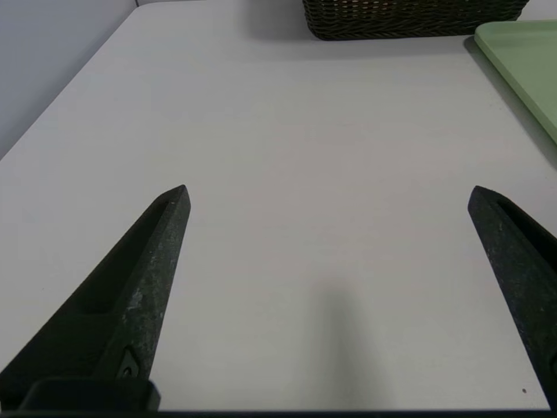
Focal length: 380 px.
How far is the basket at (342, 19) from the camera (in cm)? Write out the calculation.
Actual size ≈ 22.8 cm
Edges: (306, 20), (512, 20)
Apparent size = 512 − 306 = 206 px
Distance from the camera = focal length × actual size ÷ apparent size = 380 × 22.8 ÷ 206 = 42.1 cm
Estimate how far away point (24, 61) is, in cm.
34.4
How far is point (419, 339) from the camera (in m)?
0.184
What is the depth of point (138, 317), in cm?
7.9
